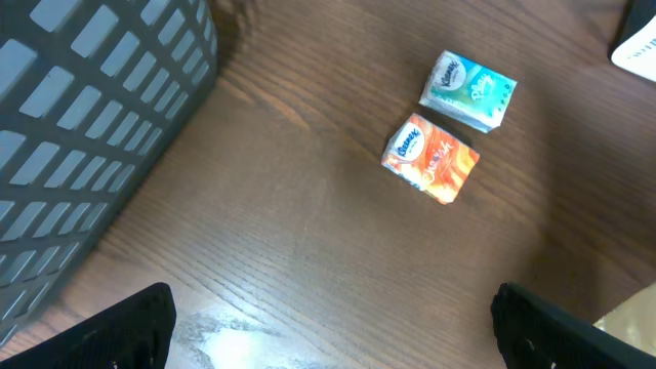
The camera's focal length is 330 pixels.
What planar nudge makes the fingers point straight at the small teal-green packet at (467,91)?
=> 0.127 m right / 0.015 m up
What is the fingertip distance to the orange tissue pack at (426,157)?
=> roughly 0.229 m
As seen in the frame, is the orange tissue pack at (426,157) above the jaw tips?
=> yes
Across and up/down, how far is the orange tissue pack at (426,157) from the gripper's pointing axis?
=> 0.087 m right / 0.037 m down
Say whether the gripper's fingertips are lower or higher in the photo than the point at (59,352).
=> higher
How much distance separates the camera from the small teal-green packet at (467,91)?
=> roughly 0.306 m
